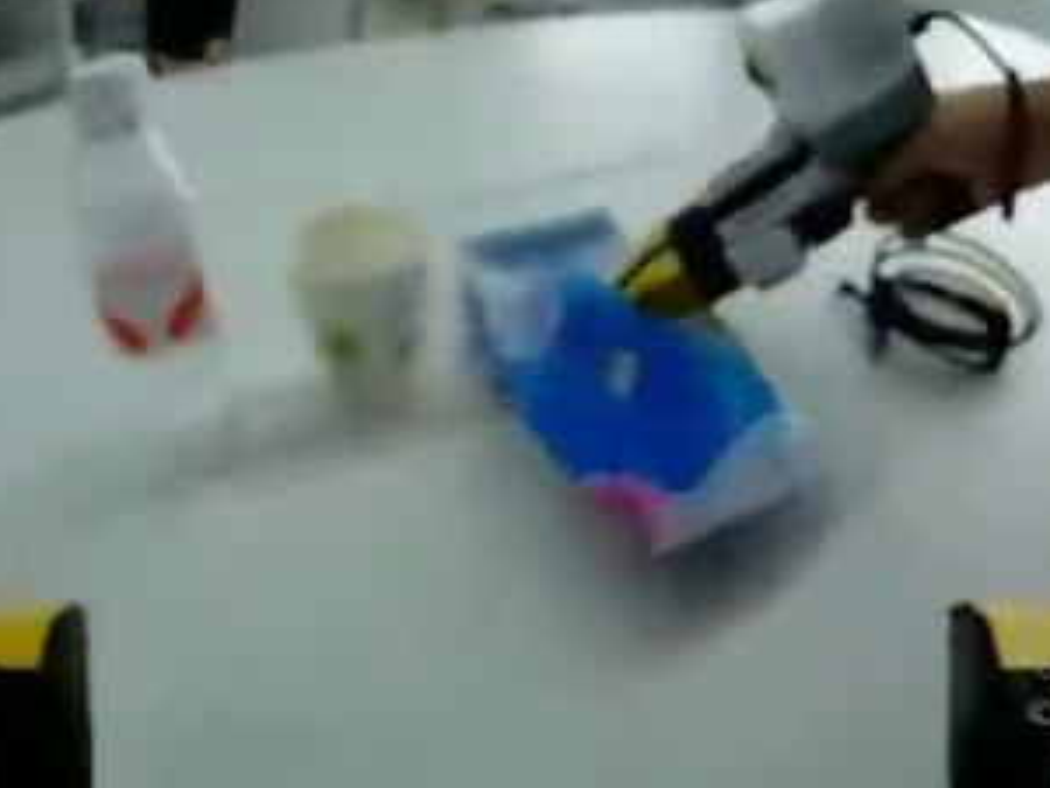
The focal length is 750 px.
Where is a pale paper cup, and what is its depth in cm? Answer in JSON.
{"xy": [362, 250], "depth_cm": 33.7}
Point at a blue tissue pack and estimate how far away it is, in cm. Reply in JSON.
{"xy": [659, 415], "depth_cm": 27.6}
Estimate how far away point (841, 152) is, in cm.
27.9
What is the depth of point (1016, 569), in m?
0.239
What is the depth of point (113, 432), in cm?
31.8
